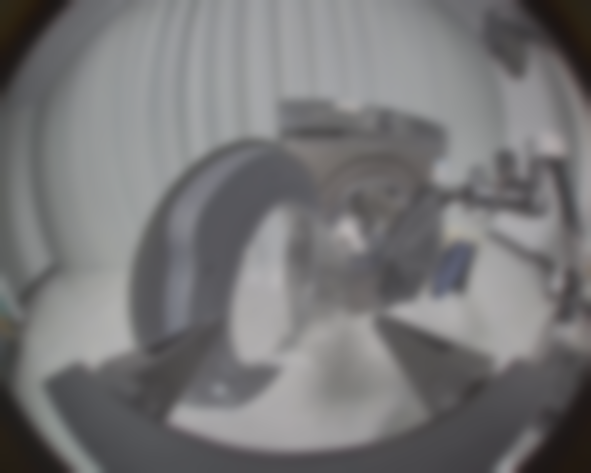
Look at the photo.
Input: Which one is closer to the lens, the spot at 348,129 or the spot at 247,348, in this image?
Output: spot at 247,348
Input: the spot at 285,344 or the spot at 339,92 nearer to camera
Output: spot at 285,344
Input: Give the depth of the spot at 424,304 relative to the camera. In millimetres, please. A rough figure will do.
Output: 690
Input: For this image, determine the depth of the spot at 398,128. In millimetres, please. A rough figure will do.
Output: 360
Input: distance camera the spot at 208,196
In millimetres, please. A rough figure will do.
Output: 109
